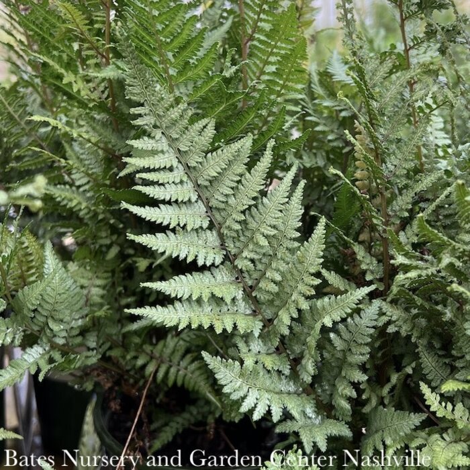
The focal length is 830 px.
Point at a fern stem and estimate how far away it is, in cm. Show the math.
Pixel: (221, 240)
Edges: (135, 73), (318, 403)
Size in pixels = sqrt((318 - 135)^2 + (403 - 73)^2) = 377 px
Real size ≈ 26.0 cm
Depth = focal length * real size / size in pixels = 830 * 26.0 / 377 = 57.2 cm
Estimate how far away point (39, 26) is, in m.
0.612
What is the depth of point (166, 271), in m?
0.674
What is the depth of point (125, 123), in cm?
63.4
